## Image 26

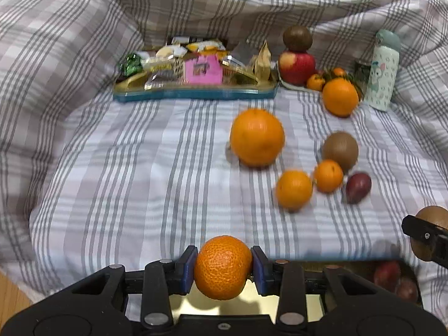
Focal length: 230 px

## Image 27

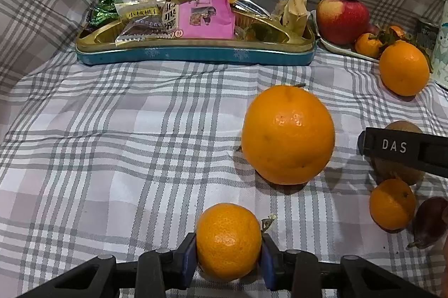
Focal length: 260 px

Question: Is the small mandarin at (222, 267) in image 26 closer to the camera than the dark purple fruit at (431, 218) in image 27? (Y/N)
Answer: Y.

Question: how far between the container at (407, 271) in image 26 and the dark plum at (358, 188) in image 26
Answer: 5.2 in.

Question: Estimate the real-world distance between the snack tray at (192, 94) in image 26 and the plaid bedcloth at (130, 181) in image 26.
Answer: 7.4 in.

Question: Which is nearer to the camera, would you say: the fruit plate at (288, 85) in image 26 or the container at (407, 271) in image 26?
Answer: The container.

